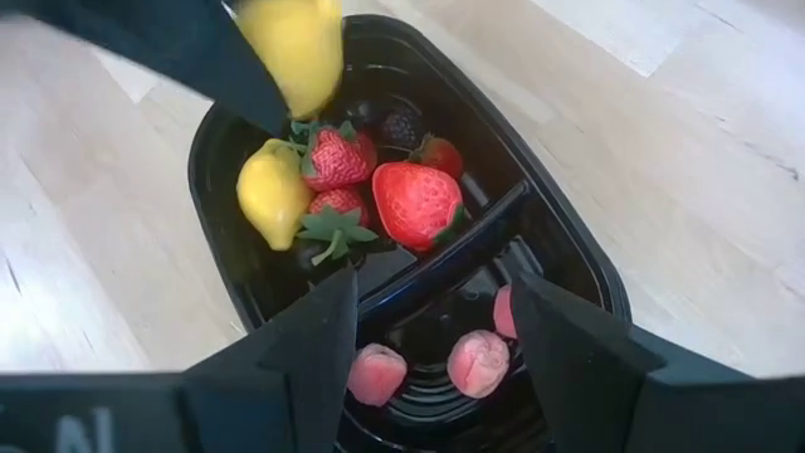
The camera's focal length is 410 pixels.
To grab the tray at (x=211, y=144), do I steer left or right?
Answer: Left, no doubt.
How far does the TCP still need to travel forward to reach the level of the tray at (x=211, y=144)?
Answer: Looks like 13.4 centimetres.
